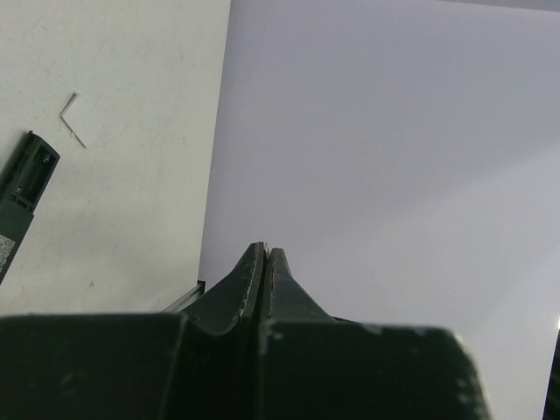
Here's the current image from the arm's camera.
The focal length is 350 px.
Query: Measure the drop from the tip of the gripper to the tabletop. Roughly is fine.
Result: 9 in
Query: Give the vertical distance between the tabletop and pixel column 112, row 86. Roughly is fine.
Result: 0 in
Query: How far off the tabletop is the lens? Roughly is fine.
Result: 10 in
